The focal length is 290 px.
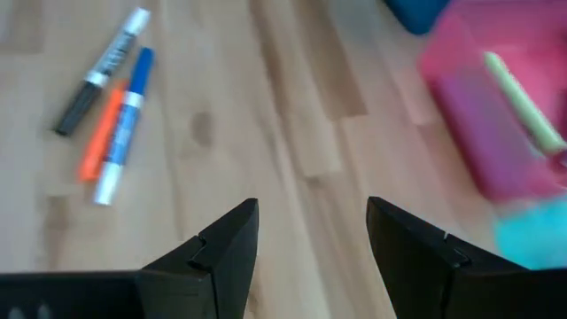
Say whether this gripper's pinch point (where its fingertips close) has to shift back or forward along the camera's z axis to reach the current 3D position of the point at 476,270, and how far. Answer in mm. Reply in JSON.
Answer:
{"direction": "back", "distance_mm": 53}

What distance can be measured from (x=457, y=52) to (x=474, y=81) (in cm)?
3.1

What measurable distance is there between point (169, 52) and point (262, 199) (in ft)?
0.520

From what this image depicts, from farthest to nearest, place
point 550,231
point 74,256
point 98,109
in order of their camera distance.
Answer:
1. point 550,231
2. point 98,109
3. point 74,256

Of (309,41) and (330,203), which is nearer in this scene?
(330,203)

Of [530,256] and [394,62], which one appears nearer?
[530,256]

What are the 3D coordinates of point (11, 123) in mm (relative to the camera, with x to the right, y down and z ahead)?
(-206, -26, 211)

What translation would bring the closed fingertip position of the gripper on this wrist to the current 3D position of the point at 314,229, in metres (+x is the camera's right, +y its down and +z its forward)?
(0.008, 0.036, 0.113)

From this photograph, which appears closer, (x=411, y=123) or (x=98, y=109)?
(x=98, y=109)

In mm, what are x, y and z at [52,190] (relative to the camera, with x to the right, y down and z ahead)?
(-166, 23, 199)

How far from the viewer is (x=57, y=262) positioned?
0.603ft

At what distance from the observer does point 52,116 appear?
218mm

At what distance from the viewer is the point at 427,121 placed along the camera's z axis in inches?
11.11

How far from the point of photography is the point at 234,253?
7.3cm

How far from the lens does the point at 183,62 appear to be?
25.7cm

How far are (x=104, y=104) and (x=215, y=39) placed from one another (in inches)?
4.48

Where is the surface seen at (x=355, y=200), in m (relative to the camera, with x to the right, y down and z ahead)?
(0.054, 0.035, 0.237)

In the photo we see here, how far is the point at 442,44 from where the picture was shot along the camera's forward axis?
267mm

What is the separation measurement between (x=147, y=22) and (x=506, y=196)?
35.2 cm

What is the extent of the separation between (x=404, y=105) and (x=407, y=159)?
0.058m

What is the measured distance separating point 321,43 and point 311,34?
0.049 feet

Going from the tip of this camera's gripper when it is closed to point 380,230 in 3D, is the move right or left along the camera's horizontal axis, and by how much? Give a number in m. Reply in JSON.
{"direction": "right", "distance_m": 0.019}

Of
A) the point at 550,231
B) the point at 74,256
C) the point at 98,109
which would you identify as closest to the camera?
the point at 74,256

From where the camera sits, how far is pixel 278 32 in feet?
0.954

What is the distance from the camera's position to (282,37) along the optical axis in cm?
28.9

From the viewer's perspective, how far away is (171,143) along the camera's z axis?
22.7cm

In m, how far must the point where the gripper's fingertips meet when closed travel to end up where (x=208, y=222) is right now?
0.126
